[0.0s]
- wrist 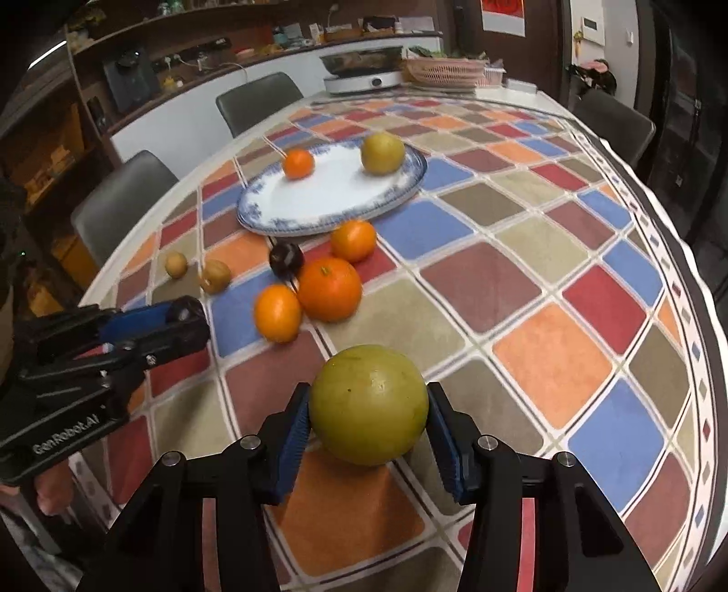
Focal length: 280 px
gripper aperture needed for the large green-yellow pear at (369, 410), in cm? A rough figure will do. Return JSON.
{"value_cm": 4}

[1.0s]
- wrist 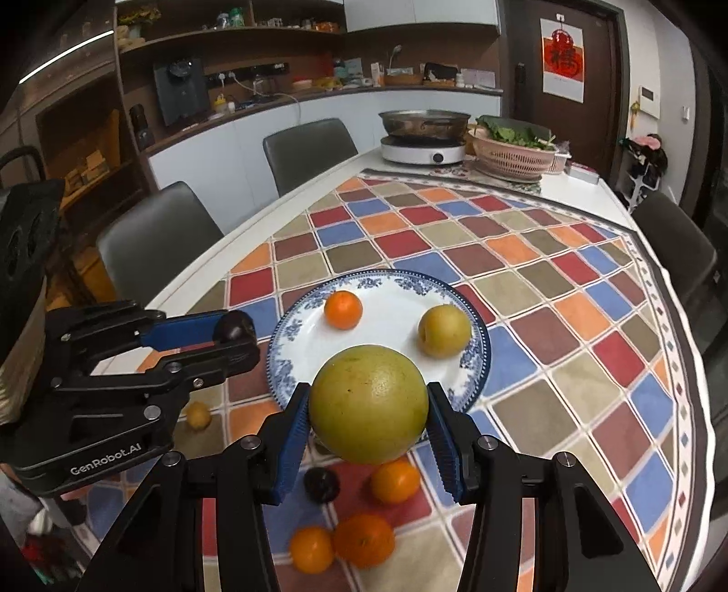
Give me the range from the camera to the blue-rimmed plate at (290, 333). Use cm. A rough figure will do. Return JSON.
{"value_cm": 29}

